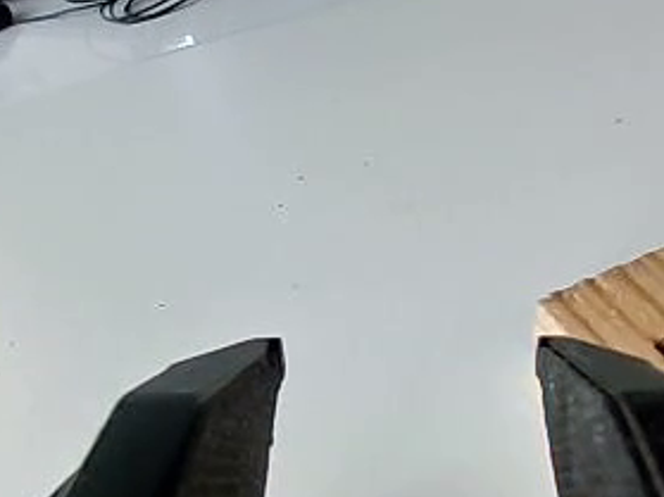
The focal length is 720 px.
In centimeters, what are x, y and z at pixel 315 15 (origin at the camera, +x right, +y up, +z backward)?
(-1.1, 16.5, -53.1)

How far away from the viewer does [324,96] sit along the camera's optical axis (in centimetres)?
42.2

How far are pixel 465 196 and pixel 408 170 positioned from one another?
1.48 inches

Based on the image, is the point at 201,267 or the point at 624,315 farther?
the point at 201,267

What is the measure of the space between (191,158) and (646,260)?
0.26 meters

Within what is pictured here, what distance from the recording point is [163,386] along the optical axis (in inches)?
3.17

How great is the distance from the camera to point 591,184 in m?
0.29

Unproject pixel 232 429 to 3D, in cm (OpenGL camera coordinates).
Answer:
(-1.1, -2.0, -7.9)

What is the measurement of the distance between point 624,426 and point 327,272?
22.3cm

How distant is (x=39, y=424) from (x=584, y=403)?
0.745 feet

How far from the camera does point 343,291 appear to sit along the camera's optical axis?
0.904 feet

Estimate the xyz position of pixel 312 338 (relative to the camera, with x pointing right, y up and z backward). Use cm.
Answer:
(-0.7, -3.3, -25.8)

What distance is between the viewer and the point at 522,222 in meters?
0.28

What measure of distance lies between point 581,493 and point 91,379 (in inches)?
8.89

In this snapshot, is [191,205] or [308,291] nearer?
[308,291]

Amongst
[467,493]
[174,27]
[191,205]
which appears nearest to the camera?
[467,493]

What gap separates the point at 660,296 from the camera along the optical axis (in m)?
0.20

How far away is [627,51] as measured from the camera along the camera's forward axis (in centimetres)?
37.4

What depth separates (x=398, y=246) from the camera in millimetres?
290

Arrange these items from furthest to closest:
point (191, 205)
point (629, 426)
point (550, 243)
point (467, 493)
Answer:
point (191, 205)
point (550, 243)
point (467, 493)
point (629, 426)

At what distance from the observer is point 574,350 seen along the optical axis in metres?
0.09

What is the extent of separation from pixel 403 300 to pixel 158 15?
1.475 feet

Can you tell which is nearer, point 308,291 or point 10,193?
point 308,291
